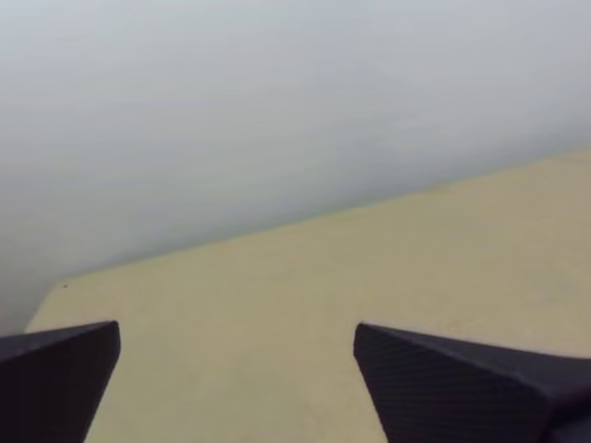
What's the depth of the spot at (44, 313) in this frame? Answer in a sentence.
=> From where the picture was taken, the spot at (44, 313) is about 0.384 m away.
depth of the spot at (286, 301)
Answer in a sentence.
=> The camera sees the spot at (286, 301) at a depth of 0.348 m.
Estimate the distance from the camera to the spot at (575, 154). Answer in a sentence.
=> The spot at (575, 154) has a depth from the camera of 0.613 m.
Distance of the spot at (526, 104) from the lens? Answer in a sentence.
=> The distance between the lens and the spot at (526, 104) is 0.685 m.
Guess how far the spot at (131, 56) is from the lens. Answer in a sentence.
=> The distance from the camera to the spot at (131, 56) is 0.488 m.
